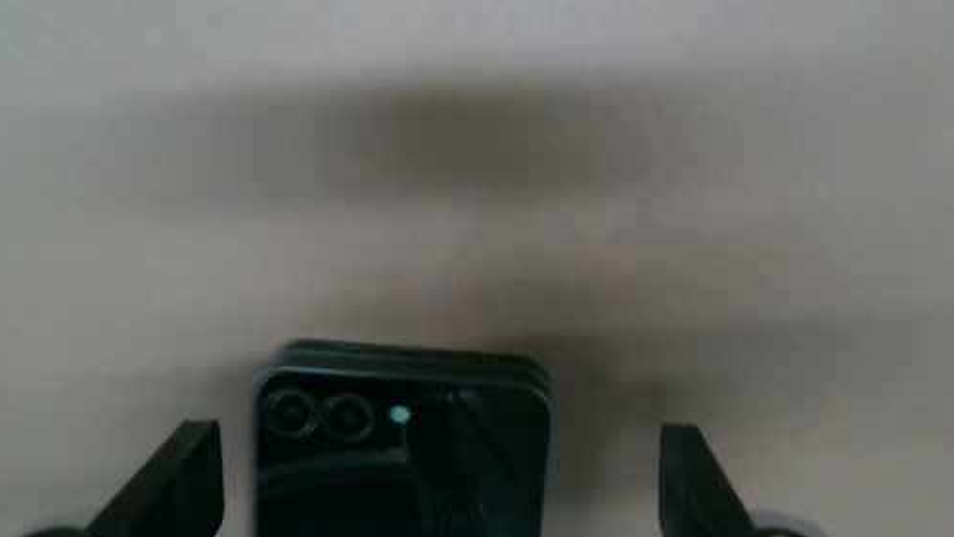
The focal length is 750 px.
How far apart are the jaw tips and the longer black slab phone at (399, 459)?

11 mm.

